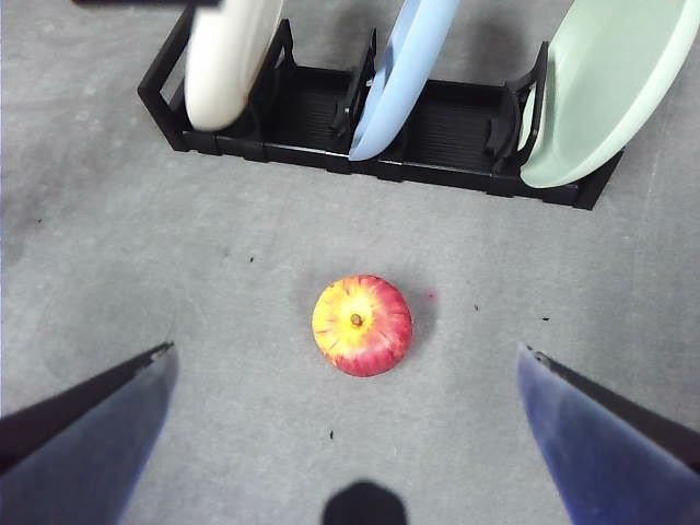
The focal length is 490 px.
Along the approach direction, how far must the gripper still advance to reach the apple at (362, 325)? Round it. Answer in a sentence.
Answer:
Measured along the approach axis, the fingertips are short of the apple at (362, 325) by 7 inches.
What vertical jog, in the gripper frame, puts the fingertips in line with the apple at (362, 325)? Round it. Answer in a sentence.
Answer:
The up/down move of the end effector in its own frame that lines it up with the apple at (362, 325) is 4 inches down.
